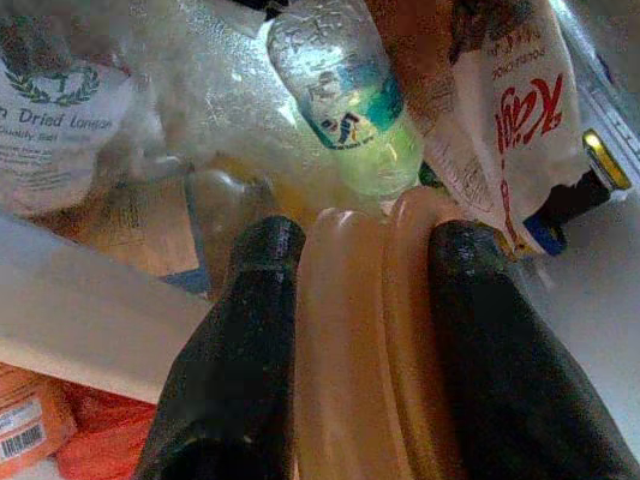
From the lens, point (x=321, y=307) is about 80 mm away.
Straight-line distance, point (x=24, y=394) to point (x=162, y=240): 111 mm.
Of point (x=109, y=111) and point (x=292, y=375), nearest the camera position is point (x=292, y=375).
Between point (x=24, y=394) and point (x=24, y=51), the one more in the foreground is point (x=24, y=51).
